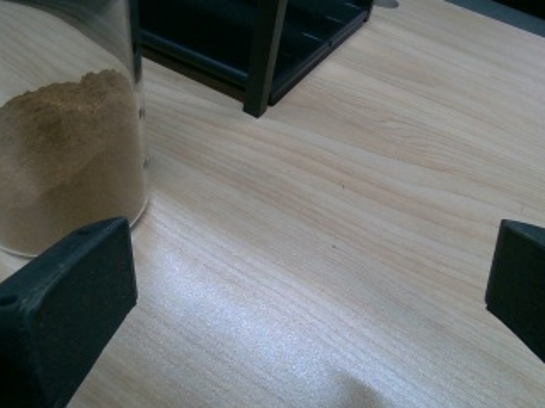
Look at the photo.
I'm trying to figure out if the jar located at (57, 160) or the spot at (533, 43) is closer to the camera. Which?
the jar located at (57, 160)
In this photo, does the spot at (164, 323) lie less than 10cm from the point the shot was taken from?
yes
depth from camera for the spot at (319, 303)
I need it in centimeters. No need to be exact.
8cm
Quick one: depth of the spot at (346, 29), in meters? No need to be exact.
0.17m
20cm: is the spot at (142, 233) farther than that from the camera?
no
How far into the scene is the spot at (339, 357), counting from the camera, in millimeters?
71mm
